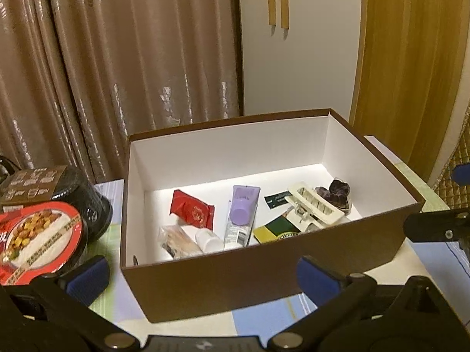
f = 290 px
If you stood where the camera is, facing the same way, which way, right or left, would you turn your head to look straight at the dark round container seen at (55,189)?
Left.
If a strip of tape covers one side edge of the picture far enough to hide the small white bottle seen at (208,240) but not the white hair clip seen at (316,205), which edge is it on: right or left?
Left.
Excluding the object nearer the right edge of the view, which one remains, the white hair clip seen at (316,205) or the red packet seen at (191,209)?
The red packet.
